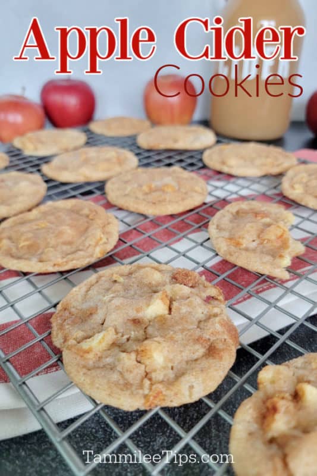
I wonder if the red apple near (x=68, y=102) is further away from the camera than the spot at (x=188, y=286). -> Yes
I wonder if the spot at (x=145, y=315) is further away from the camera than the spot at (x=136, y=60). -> No
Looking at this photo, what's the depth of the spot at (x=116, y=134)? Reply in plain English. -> Its depth is about 30.7 inches.
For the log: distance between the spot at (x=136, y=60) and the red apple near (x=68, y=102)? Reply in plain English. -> I'd say 5.0 inches.
